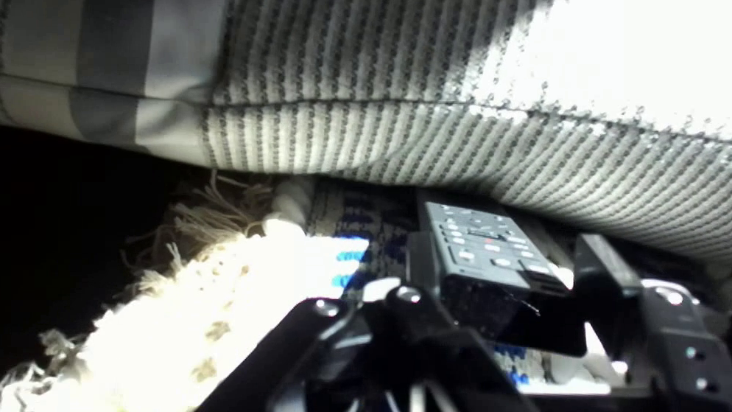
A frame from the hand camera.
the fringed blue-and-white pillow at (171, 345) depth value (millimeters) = 210
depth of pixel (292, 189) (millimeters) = 291
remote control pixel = (484, 241)
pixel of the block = block not found
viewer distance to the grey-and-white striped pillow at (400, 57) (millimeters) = 208
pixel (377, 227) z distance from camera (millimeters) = 276
